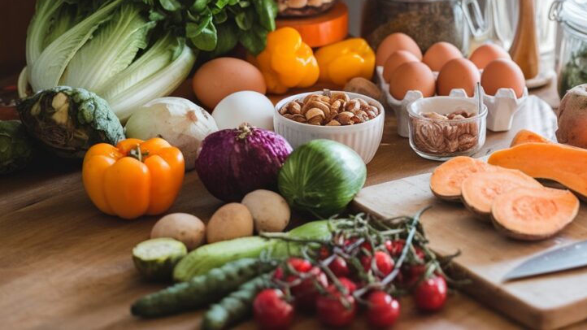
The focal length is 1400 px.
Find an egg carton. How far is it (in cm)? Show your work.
Position in the image: (493, 105)
Opposite edges: (386, 102), (521, 108)
Size in the image = √((521 - 386)² + (108 - 102)²) = 135 px
Physical size ≈ 14.0 cm
Distance from the camera = focal length · physical size / size in the image = 1400 · 14.0 / 135 = 145.2 cm
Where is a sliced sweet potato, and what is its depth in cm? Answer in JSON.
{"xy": [574, 171], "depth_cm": 126.3}
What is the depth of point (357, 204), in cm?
126.4
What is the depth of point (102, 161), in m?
1.25
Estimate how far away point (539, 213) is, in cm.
120.8
